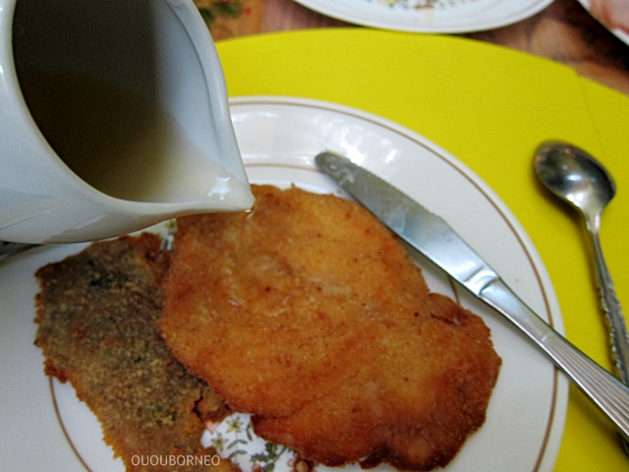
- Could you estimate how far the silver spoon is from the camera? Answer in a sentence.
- From the lens, the silver spoon is about 32.1 centimeters away.
